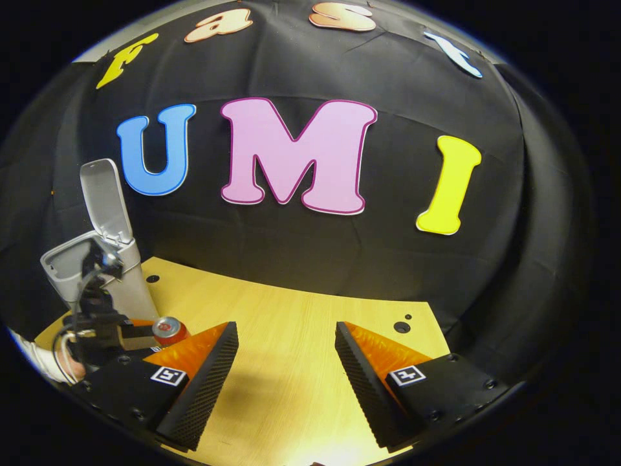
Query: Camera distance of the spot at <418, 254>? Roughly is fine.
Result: 52 cm
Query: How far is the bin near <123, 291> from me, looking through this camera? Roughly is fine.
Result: 24 cm
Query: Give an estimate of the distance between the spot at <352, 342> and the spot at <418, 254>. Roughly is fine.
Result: 50 cm
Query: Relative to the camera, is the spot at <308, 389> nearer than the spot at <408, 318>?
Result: yes
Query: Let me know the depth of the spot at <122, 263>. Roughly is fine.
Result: 24 cm
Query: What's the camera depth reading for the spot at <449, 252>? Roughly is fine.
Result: 51 cm
